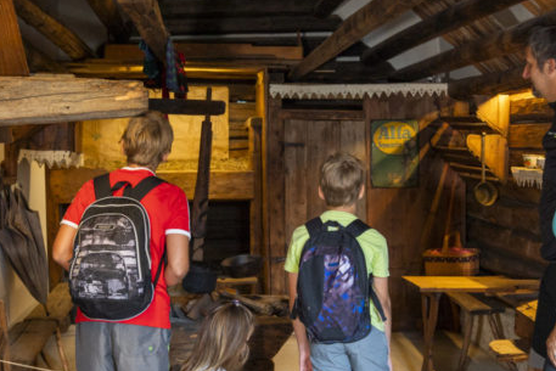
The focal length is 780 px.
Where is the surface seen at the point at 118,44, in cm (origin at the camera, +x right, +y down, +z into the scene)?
(-163, -144, 811)

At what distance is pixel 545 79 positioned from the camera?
3.62 m

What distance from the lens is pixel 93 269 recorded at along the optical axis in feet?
10.9

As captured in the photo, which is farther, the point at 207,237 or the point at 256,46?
the point at 207,237

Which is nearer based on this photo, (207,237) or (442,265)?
(442,265)

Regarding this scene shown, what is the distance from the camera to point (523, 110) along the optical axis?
5.99 meters

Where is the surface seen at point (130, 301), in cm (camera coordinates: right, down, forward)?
(-62, 49, 330)

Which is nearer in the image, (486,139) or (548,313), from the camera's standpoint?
(548,313)

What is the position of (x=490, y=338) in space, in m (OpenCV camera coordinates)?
(1.95, 1.41, 7.05)

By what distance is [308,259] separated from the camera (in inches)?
138

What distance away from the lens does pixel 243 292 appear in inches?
292

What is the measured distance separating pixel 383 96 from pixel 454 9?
311cm

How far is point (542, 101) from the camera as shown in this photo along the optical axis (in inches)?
221

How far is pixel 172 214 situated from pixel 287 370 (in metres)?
3.52

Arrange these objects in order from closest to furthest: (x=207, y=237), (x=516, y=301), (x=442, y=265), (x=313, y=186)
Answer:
(x=516, y=301) < (x=442, y=265) < (x=313, y=186) < (x=207, y=237)

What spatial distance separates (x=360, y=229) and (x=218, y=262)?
23.6ft

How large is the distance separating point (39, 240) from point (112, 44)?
250cm

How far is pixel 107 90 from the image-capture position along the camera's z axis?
3560 millimetres

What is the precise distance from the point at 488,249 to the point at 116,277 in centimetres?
487

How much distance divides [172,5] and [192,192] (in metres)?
2.08

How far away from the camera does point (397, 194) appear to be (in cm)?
779

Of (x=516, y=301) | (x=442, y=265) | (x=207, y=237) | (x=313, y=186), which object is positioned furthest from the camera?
(x=207, y=237)

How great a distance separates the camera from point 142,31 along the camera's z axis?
4625 millimetres
